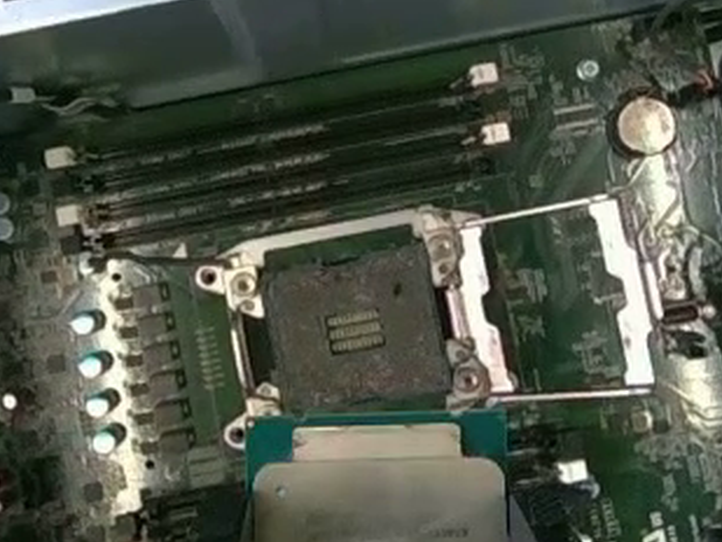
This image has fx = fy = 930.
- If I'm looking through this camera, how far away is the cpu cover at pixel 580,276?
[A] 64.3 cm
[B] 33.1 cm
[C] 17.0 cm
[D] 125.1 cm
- [B] 33.1 cm
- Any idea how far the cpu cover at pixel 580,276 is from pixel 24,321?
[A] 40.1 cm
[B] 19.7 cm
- [B] 19.7 cm
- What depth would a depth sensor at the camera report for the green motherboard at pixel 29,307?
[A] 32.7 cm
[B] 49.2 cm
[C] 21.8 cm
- [A] 32.7 cm
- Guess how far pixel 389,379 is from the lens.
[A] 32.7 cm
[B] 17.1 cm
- [A] 32.7 cm
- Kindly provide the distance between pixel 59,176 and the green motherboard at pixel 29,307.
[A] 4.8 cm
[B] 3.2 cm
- [A] 4.8 cm
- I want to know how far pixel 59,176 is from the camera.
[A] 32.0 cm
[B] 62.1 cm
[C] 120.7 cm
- [A] 32.0 cm
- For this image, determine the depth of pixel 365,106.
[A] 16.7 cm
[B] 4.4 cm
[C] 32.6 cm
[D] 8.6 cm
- [C] 32.6 cm
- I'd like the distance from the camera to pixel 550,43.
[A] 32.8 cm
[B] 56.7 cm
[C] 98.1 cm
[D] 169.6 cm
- [A] 32.8 cm
